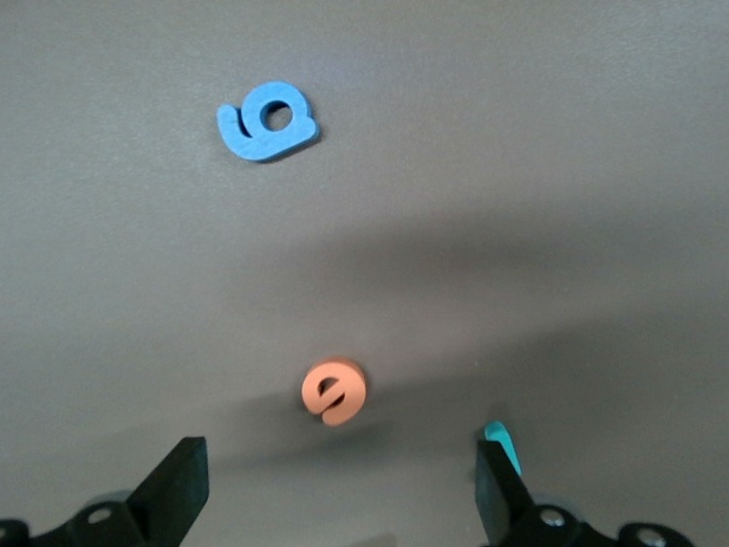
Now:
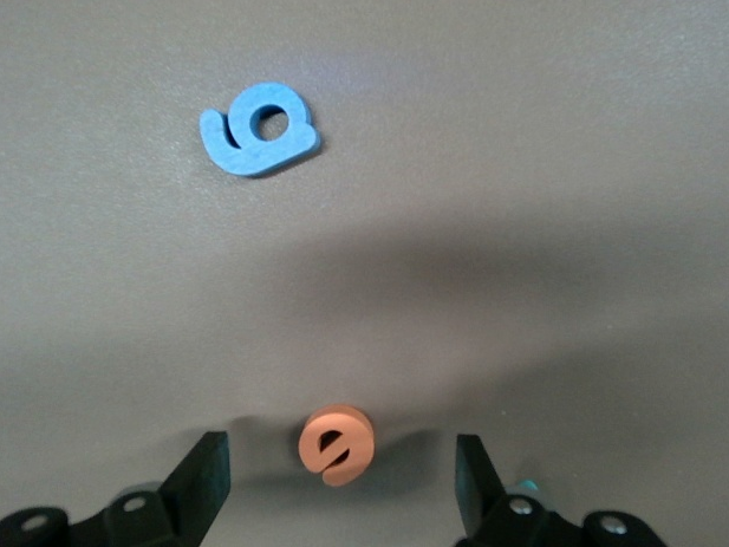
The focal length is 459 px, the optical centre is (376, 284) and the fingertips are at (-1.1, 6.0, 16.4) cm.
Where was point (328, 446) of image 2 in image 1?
[326, 390]
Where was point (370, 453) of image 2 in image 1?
[362, 397]
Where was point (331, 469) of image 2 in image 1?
[329, 411]
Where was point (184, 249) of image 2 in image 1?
[204, 224]
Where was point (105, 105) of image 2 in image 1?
[135, 100]
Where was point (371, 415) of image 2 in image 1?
[366, 368]
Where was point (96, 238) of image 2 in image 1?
[128, 214]
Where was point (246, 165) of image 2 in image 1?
[256, 152]
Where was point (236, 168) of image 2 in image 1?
[248, 154]
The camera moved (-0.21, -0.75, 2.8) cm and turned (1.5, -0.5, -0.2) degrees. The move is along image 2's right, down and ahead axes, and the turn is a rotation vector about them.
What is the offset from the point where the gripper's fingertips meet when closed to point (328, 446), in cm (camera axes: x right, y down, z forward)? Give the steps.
Same point in image 1: (326, 390)
Lens distortion: small
Without the rotation = (326, 390) rotated by (-1.5, 0.5, 0.2) degrees = (329, 402)
Disparity in y = 402 - 446 = -44 px
Pixels from centre = 402 - 284 = 118 px
Depth = (focal length × move down - pixels from centre × move ahead) / disparity = (459 × (-0.75) - 118 × 2.8) / (-44) = (-344.25 - 330.4) / (-44) = -674.65 / (-44) = 15.3 cm
Right of the camera = (x - centre x) × depth / focal length = (328 - 376) × 15.3 / 459 = -1.6 cm
Down from the camera = (y - centre y) × depth / focal length = (446 - 284) × 15.3 / 459 = 5.4 cm
Offset = (right, down, depth) - fingertips = (-1.6, 5.4, 15.3) - (-1.1, 6.0, 16.4) = (-0.5, -0.6, -1.1) cm
Between the fingers? yes
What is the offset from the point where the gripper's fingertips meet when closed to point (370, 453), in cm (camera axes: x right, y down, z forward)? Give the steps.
Same point in image 1: (362, 397)
Lens distortion: small
Without the rotation = (362, 397) rotated by (-1.5, 0.5, 0.2) degrees = (366, 410)
Disparity in y = 410 - 453 = -43 px
Pixels from centre = 410 - 284 = 126 px
Depth = (focal length × move down - pixels from centre × move ahead) / disparity = (459 × (-0.75) - 126 × 2.8) / (-43) = (-344.25 - 352.8) / (-43) = -697.05 / (-43) = 16.2 cm
Right of the camera = (x - centre x) × depth / focal length = (370 - 376) × 16.2 / 459 = -0.2 cm
Down from the camera = (y - centre y) × depth / focal length = (453 - 284) × 16.2 / 459 = 6.0 cm
Offset = (right, down, depth) - fingertips = (-0.2, 6.0, 16.2) - (-1.1, 6.0, 16.4) = (0.9, 0.0, -0.2) cm
Between the fingers? yes
